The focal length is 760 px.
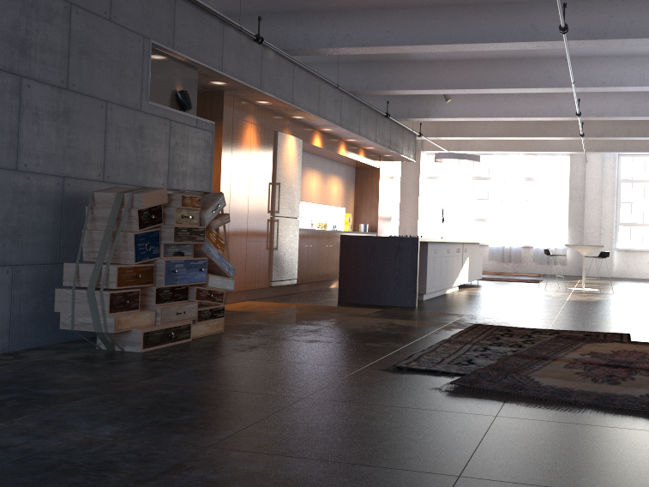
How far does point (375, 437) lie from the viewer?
140 inches

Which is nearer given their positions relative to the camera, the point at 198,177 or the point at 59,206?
the point at 59,206

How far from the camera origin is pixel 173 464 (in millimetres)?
3121

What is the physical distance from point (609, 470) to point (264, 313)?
20.5 ft

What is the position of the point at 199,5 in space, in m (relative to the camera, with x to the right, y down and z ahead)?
(-1.28, -2.44, 7.91)

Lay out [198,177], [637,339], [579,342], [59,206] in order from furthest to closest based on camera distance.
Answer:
[198,177], [637,339], [579,342], [59,206]

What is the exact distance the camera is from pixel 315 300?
1103cm

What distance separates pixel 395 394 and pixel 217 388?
106cm

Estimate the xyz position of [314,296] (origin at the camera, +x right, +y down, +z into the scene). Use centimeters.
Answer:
(-15, 81, 1181)

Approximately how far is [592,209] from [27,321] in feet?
63.7

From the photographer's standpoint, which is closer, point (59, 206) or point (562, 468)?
point (562, 468)

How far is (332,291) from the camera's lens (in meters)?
13.0

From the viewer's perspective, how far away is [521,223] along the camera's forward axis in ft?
75.9

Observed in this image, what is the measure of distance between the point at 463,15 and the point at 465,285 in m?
7.54

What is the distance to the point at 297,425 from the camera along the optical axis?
12.3 feet

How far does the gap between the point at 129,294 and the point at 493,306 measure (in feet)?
20.6

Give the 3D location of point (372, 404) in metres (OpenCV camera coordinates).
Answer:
(0.27, 0.90, 4.26)

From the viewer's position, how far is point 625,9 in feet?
29.2

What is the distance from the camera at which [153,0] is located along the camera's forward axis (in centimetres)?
733

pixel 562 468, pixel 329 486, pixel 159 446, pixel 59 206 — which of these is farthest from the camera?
pixel 59 206

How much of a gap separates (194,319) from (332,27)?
512 centimetres

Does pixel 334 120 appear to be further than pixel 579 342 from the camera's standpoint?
Yes

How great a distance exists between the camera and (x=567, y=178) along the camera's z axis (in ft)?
74.9
